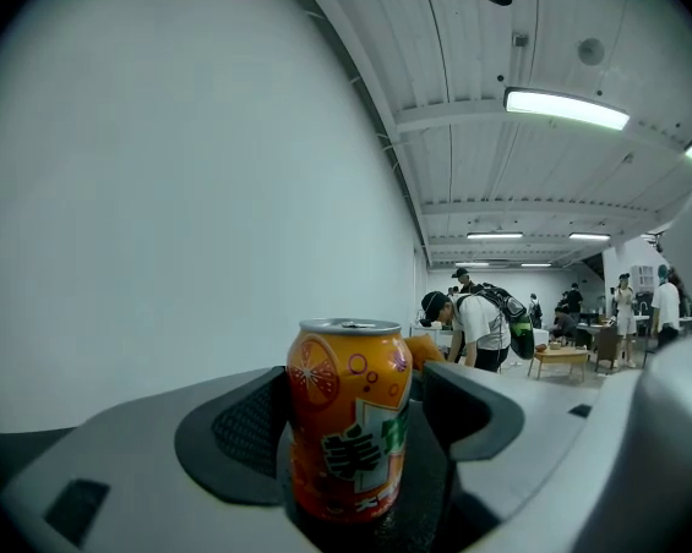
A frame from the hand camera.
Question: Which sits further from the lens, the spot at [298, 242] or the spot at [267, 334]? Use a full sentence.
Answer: Of the spot at [267, 334] and the spot at [298, 242], the more distant from the viewpoint is the spot at [298, 242].

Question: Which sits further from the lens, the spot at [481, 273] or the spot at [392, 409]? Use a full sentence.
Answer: Of the spot at [392, 409] and the spot at [481, 273], the more distant from the viewpoint is the spot at [481, 273].

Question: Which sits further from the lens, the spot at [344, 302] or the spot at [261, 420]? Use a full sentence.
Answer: Of the spot at [261, 420] and the spot at [344, 302], the more distant from the viewpoint is the spot at [344, 302].

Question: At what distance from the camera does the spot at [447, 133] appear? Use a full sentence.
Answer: The camera's distance to the spot at [447, 133] comes out to 1.528 meters.

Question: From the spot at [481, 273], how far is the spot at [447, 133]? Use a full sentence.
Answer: The distance separating the spot at [481, 273] and the spot at [447, 133] is roughly 4.828 meters.

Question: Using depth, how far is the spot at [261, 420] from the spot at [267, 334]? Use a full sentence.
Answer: The 3D distance between the spot at [261, 420] and the spot at [267, 334] comes to 0.511 meters.

